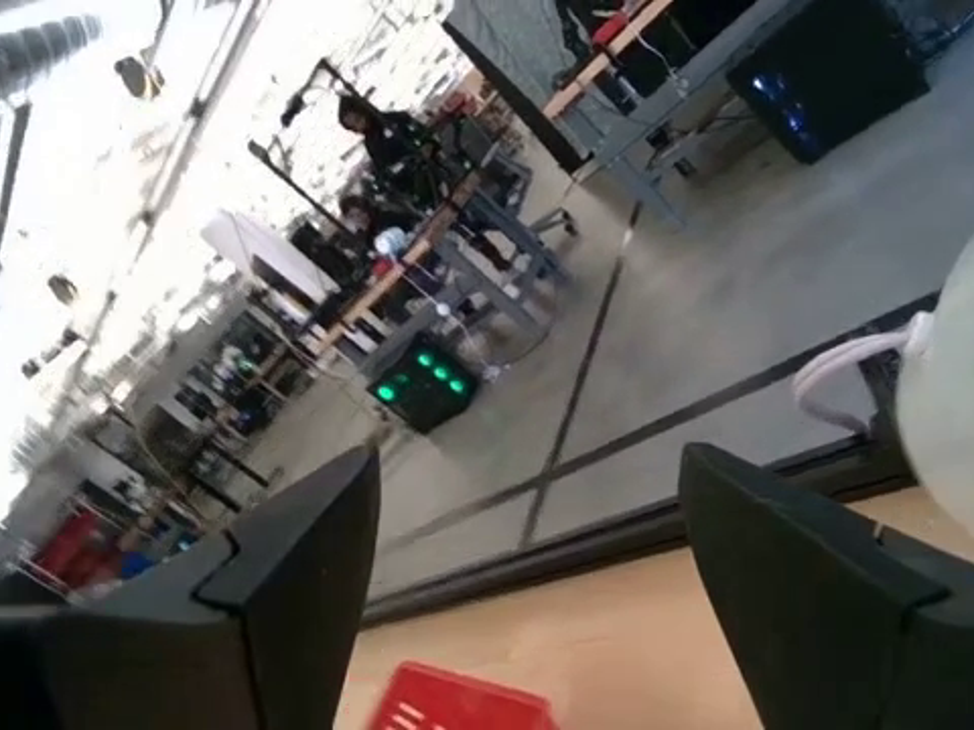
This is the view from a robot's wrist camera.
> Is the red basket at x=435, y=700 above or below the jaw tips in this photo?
Below.
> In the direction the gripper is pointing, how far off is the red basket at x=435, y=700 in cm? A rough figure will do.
Approx. 18 centimetres.
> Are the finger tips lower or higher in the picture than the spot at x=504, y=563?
Higher.
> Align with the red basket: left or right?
Left.
